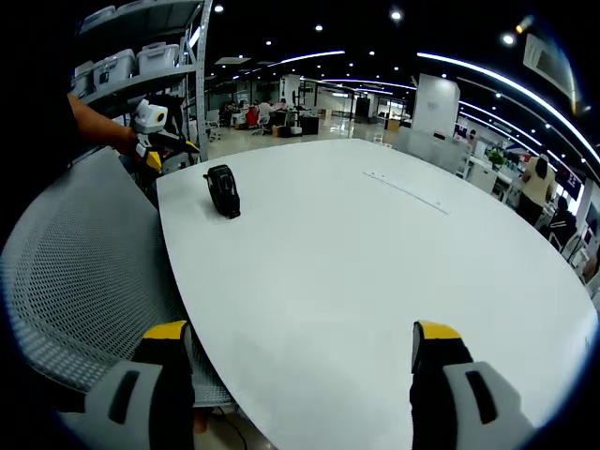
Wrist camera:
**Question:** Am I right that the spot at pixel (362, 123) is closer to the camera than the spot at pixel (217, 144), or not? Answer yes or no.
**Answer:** no

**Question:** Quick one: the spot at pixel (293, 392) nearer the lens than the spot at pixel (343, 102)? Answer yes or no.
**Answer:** yes

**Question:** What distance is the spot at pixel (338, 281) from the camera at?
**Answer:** 25 centimetres

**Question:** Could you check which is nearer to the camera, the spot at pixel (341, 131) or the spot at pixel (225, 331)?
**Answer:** the spot at pixel (225, 331)

